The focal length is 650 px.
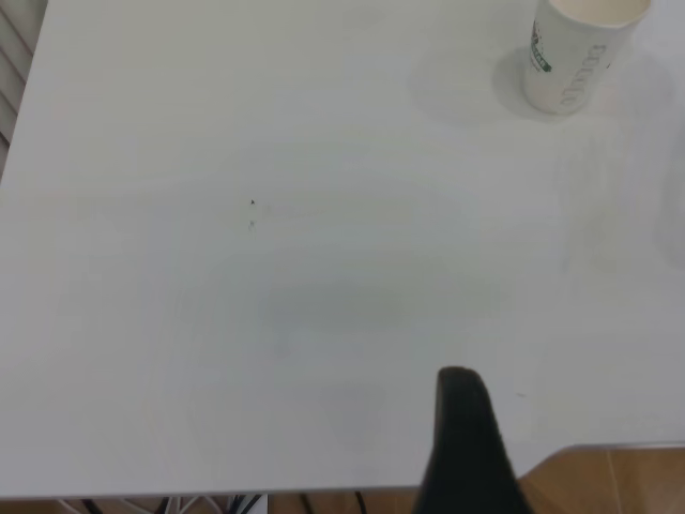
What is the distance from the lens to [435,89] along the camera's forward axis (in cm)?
60.6

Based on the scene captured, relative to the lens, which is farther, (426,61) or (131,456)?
(426,61)

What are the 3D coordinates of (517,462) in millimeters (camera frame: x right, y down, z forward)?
(116, 137, 458)

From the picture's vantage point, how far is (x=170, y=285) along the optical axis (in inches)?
20.53

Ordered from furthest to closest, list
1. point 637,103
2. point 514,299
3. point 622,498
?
point 622,498, point 637,103, point 514,299

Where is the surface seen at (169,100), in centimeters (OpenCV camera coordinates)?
(-16.5, -15.1, 60.3)

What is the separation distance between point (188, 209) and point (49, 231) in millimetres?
113

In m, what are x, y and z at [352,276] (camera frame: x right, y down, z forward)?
(0.002, 0.010, 0.523)

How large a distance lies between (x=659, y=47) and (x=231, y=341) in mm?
481

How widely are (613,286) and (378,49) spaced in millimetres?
306

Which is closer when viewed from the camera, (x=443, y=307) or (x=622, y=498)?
(x=443, y=307)

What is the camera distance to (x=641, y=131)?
0.582 meters

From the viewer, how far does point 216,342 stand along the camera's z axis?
500 mm

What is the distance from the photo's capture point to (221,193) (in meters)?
0.558

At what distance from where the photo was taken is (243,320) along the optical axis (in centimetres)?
50.8

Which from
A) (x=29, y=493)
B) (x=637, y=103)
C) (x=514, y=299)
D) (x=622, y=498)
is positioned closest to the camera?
(x=29, y=493)

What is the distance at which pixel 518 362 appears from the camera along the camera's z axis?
0.490m

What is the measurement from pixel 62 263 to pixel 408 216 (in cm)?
28.2

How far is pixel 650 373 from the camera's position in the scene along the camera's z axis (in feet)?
1.592

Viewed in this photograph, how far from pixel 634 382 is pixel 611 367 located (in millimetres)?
18

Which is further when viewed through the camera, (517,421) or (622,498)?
(622,498)

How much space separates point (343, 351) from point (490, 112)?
0.261m

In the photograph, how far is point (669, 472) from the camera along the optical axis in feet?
3.985
